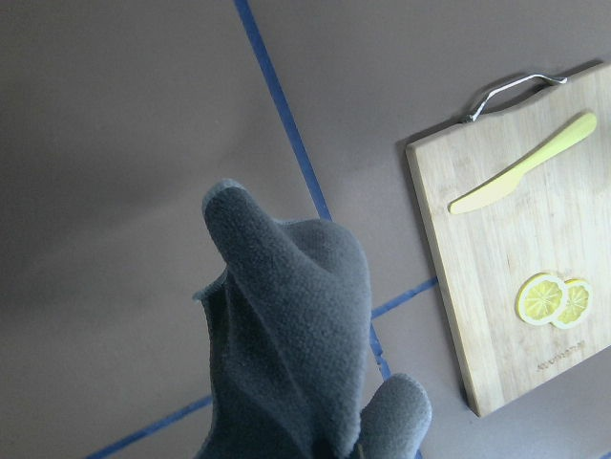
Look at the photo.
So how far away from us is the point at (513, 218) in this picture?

About 44.3 cm from the camera.

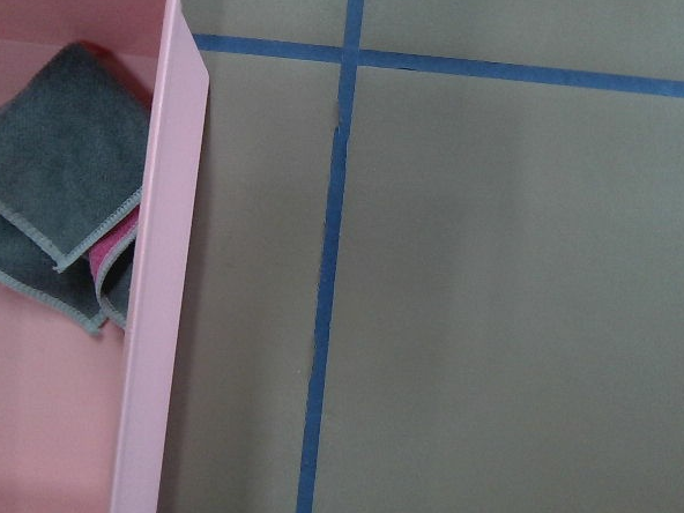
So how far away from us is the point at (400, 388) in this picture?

About 34.2 cm from the camera.

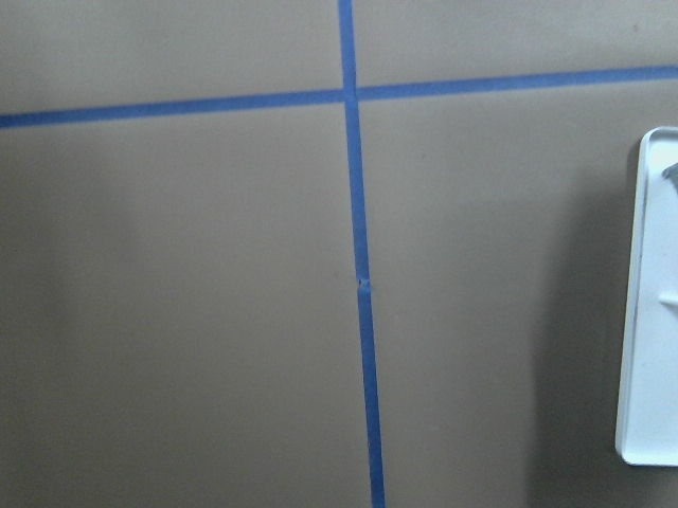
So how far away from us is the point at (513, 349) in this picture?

About 36.2 cm from the camera.

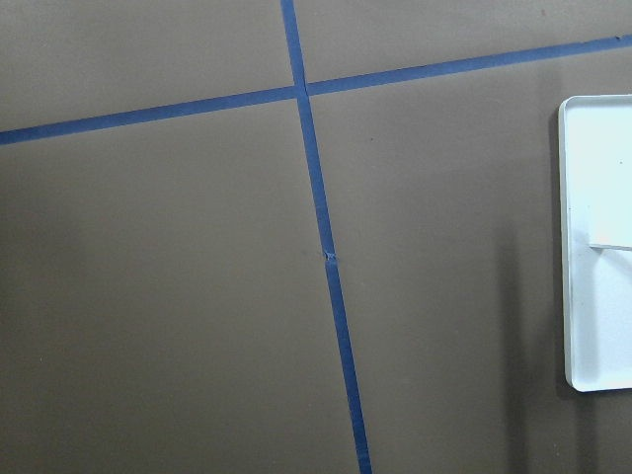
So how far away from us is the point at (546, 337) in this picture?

About 38.3 cm from the camera.

